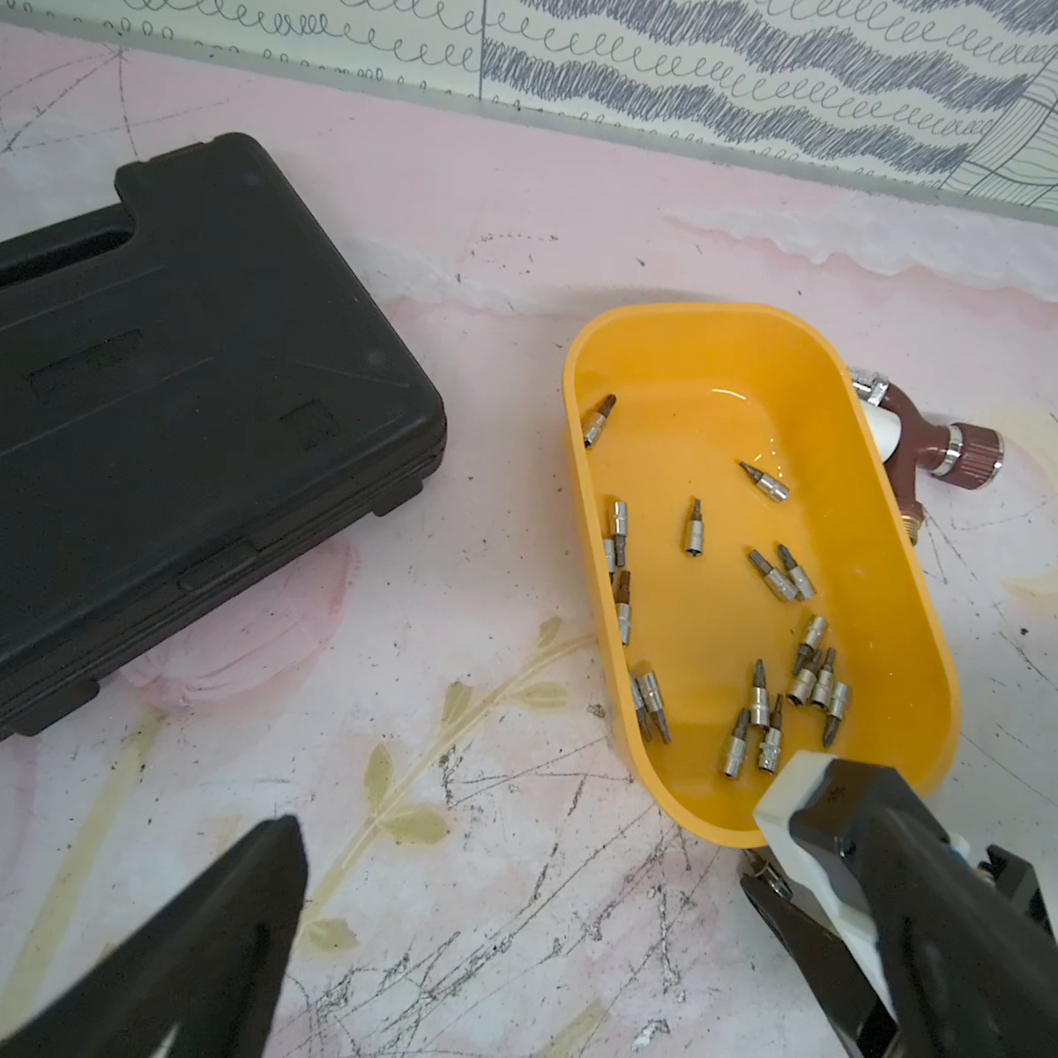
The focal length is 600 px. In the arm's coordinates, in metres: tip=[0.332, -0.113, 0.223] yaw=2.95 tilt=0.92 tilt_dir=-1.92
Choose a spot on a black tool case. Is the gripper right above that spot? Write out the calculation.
Black tool case: at (61, 431)
Where the gripper would land: (498, 823)
Offset right in the image ≈ -0.183 m
Offset up in the image ≈ 0.131 m
Image right, in the arm's axes = (cos(yaw), sin(yaw)) = (cos(2.95), sin(2.95)) = (-0.982, 0.190)
Image up, in the arm's axes = (-sin(yaw), cos(yaw)) = (-0.190, -0.982)
Move = offset right × image right + offset up × image up = -0.183 × (-0.982, 0.190) + 0.131 × (-0.190, -0.982) = (0.155, -0.163) m
New position = tip + move = (0.332, -0.113) + (0.155, -0.163) = (0.487, -0.276) m
Length of the move = √(0.155² + (-0.163)²) = 0.225 m
Lined up (within 0.02 m)? 0.225 ≥ 0.02, so no
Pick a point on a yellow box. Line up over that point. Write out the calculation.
Yellow box: at (731, 387)
Where the gripper would land: (498, 823)
Offset right in the image ≈ 0.131 m
Offset up in the image ≈ 0.232 m
Image right, in the arm's axes = (cos(yaw), sin(yaw)) = (cos(2.95), sin(2.95)) = (-0.982, 0.190)
Image up, in the arm's axes = (-sin(yaw), cos(yaw)) = (-0.190, -0.982)
Move = offset right × image right + offset up × image up = 0.131 × (-0.982, 0.190) + 0.232 × (-0.190, -0.982) = (-0.173, -0.203) m
New position = tip + move = (0.332, -0.113) + (-0.173, -0.203) = (0.159, -0.316) m
Length of the move = √((-0.173)² + (-0.203)²) = 0.267 m
Lined up to begin with (within 0.02 m)? 0.267 ≥ 0.02, so no
